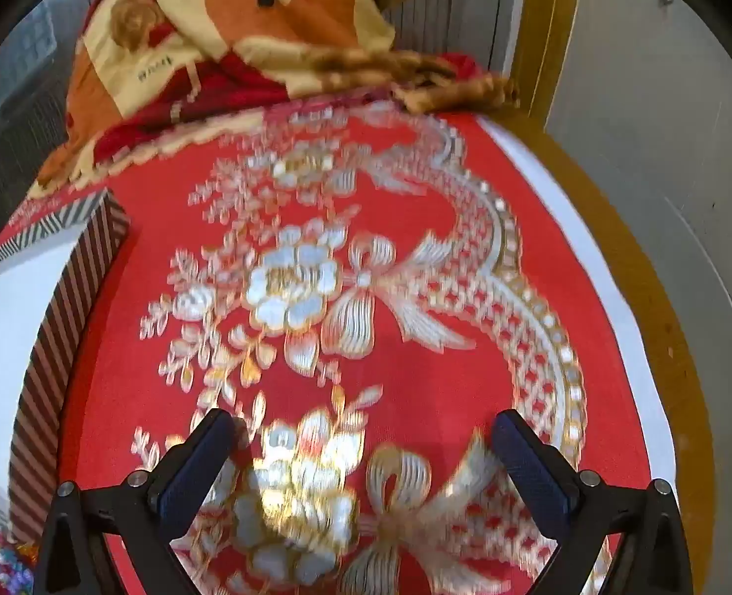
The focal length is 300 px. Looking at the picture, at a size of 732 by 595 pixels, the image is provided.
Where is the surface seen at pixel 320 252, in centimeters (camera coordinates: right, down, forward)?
(-2.4, -2.4, 15.7)

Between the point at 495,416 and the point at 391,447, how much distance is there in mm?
46

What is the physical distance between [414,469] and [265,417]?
6.2 centimetres

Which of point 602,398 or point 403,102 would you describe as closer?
point 602,398

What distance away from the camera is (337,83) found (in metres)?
0.268

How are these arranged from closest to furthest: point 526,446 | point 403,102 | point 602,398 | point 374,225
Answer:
point 526,446 < point 602,398 < point 374,225 < point 403,102

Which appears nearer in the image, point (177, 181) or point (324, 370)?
point (324, 370)

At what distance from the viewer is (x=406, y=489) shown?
0.317 feet

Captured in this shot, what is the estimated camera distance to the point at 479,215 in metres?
0.180

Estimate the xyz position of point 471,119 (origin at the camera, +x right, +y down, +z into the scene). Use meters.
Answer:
(0.109, -0.188, 0.266)

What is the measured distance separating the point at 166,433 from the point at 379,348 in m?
0.104

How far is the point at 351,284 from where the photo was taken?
0.480ft

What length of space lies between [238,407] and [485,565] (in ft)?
0.398

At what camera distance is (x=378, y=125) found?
245mm

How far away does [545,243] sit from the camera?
16.9cm

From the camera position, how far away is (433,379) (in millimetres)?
121

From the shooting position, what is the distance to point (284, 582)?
0.240ft

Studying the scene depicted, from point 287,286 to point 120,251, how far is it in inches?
5.46

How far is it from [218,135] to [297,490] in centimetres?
30.3

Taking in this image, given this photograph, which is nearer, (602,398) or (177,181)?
(602,398)

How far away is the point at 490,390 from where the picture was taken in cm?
11.9

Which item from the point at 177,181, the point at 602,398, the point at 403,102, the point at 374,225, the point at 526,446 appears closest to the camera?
the point at 526,446

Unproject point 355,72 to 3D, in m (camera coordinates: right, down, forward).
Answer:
(-0.010, -0.249, 0.268)
